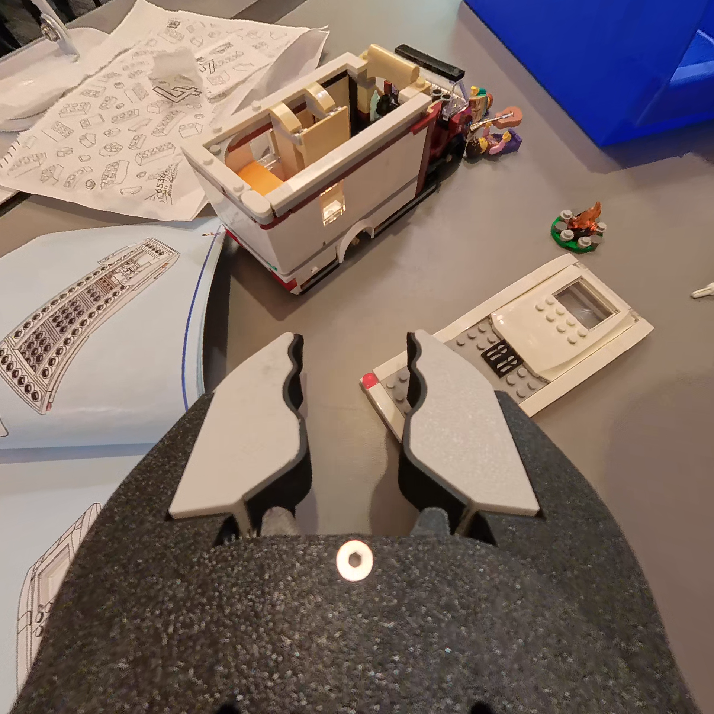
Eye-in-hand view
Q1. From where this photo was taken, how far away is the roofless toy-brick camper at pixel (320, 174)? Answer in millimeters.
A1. It's about 135 millimeters away.

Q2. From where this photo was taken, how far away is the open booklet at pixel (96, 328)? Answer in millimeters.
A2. It's about 135 millimeters away.

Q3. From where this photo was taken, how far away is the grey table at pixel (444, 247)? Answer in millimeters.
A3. It's about 204 millimeters away.

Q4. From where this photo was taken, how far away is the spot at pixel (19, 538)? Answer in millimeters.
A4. It's about 137 millimeters away.

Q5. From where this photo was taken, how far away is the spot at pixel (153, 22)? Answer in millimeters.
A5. It's about 305 millimeters away.

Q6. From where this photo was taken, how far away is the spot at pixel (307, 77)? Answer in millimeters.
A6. It's about 164 millimeters away.

